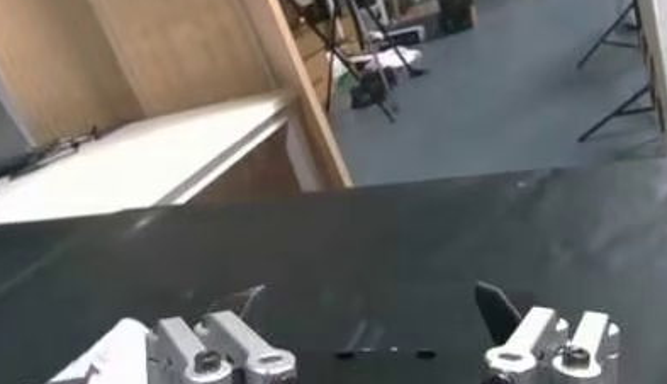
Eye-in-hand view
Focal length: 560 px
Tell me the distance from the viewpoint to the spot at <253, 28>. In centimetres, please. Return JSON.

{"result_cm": 159.5}

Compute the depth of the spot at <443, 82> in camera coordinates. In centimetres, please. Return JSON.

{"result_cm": 371.8}

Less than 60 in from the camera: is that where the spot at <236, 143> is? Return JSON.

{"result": true}

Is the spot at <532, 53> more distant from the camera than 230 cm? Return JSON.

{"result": true}

